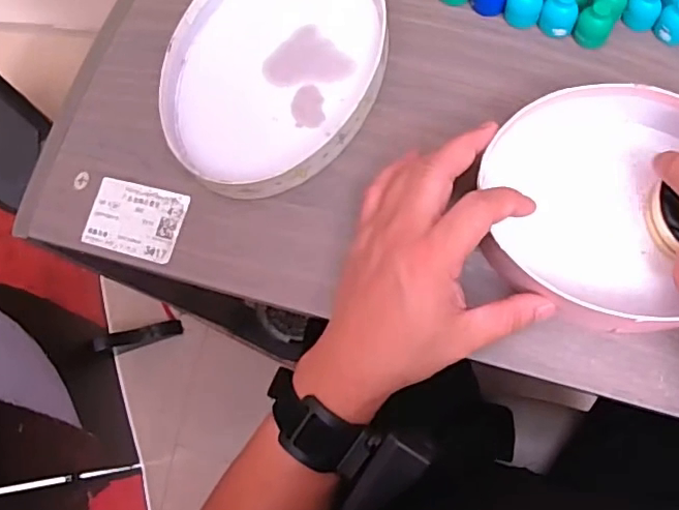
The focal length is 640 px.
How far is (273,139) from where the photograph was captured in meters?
0.44

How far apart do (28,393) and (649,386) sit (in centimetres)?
77.0

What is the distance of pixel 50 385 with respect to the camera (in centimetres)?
84.4

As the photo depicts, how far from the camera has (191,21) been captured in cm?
45.8

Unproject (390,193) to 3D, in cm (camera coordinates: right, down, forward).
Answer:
(2.9, -3.7, 38.0)

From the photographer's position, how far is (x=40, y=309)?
89.6 centimetres

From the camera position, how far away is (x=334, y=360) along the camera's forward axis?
355 millimetres

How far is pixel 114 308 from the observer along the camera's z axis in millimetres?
1131

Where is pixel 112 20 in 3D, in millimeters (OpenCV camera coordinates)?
(-204, -202, 497)

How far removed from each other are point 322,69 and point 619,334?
27.7 cm

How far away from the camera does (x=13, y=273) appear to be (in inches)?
33.28

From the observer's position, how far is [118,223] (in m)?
0.45

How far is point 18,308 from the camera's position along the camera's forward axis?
837 mm

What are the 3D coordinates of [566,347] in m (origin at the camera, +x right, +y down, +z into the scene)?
(0.143, 0.058, 0.383)
